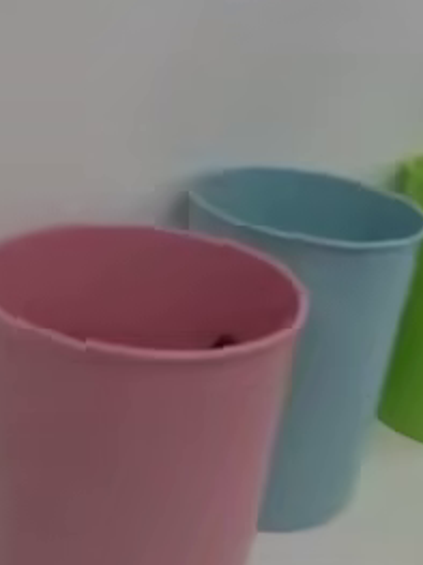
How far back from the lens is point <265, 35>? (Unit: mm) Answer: About 605 mm.
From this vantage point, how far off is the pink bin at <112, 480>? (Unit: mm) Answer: Approximately 374 mm.
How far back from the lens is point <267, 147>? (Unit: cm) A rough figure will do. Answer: Roughly 65 cm from the viewpoint.
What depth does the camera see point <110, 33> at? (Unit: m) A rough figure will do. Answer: Looks like 0.53 m.
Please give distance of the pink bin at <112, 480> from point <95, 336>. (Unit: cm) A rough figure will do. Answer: Straight line: 14 cm.
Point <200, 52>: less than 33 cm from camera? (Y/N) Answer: N.
